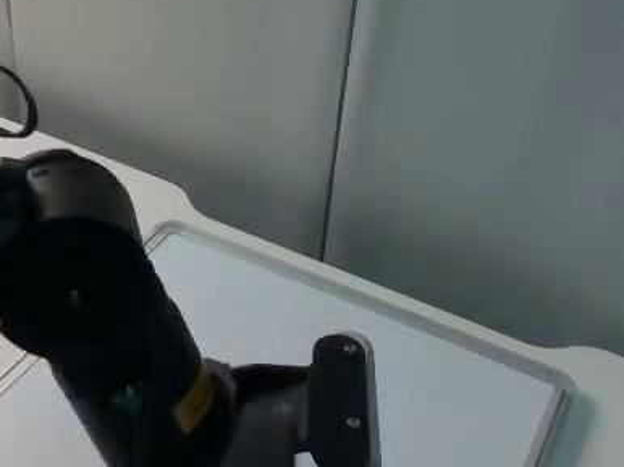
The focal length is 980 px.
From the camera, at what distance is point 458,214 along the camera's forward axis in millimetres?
891

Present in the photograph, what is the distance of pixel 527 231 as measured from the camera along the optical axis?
867mm

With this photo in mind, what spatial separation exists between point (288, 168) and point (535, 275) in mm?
253

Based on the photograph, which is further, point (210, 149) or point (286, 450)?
point (210, 149)

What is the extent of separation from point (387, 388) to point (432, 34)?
0.945ft

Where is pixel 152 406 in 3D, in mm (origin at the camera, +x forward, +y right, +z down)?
(372, -60, 65)

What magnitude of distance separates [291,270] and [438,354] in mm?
153

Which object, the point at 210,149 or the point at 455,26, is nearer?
the point at 455,26

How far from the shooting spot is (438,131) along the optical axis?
2.797 feet

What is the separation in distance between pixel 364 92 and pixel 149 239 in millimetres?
237

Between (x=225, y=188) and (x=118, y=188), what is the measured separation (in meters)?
0.651

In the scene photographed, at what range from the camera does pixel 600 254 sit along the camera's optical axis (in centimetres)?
84.4

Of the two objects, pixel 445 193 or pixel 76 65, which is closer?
pixel 445 193

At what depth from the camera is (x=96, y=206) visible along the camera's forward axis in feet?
1.125

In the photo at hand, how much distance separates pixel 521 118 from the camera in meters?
0.808

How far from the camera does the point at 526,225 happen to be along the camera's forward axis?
863mm

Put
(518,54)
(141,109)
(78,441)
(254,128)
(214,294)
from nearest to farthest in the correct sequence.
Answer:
(78,441), (518,54), (214,294), (254,128), (141,109)

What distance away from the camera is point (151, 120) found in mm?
1019

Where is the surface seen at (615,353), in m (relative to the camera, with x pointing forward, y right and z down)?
(0.891, 0.267, 0.106)

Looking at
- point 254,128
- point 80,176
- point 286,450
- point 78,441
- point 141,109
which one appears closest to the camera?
point 286,450

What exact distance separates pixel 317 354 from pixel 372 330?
40.0 cm

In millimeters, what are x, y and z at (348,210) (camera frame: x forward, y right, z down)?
(953, 35, -22)

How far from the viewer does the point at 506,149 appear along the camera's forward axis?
0.831 meters
